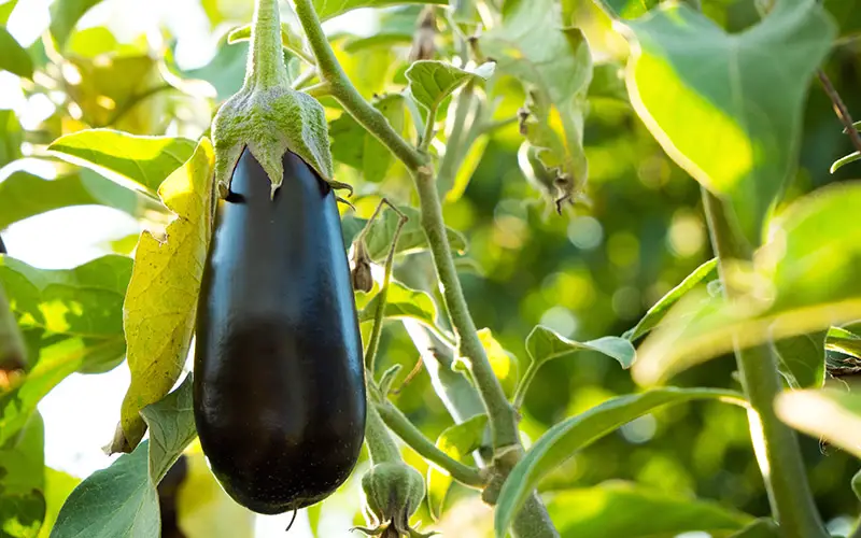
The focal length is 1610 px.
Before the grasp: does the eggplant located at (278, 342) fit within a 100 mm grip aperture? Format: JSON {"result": true}
